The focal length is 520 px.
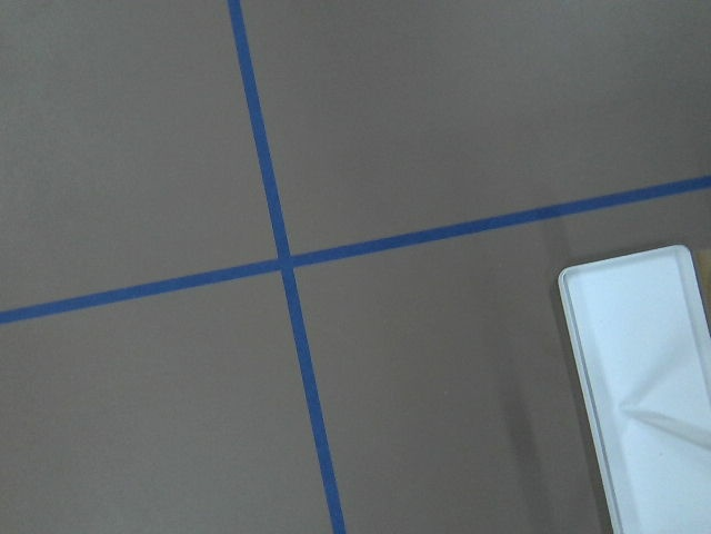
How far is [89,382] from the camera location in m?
0.41

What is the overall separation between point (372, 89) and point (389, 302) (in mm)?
173

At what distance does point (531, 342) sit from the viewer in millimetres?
415

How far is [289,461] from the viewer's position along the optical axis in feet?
1.35

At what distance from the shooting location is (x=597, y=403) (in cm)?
41.1

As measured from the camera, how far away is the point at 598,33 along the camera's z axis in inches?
16.69

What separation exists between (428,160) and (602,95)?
153mm

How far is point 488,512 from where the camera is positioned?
410 mm

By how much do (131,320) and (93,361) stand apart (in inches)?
1.73

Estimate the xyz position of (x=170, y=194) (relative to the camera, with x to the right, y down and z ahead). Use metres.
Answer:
(-0.150, -0.061, 0.418)

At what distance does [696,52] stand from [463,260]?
25.9cm

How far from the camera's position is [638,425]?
410 millimetres

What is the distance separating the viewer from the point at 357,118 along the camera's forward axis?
42.1cm

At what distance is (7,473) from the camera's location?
41.0 centimetres

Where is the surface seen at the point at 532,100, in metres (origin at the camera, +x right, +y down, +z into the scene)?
(0.144, -0.138, 0.422)

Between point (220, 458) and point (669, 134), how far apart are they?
1.469 ft

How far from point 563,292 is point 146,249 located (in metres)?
0.34

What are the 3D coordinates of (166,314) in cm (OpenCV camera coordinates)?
(-15.2, 3.5, 41.5)
